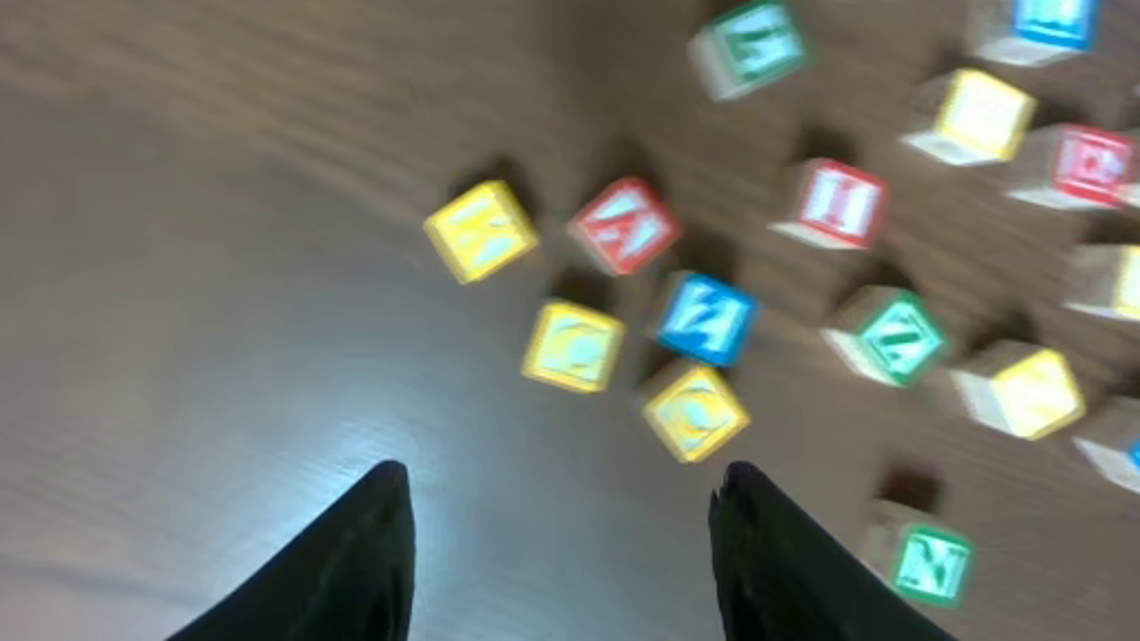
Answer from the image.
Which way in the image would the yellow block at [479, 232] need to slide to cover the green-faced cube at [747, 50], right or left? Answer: right
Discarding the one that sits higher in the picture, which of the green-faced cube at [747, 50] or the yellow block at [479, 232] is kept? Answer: the yellow block
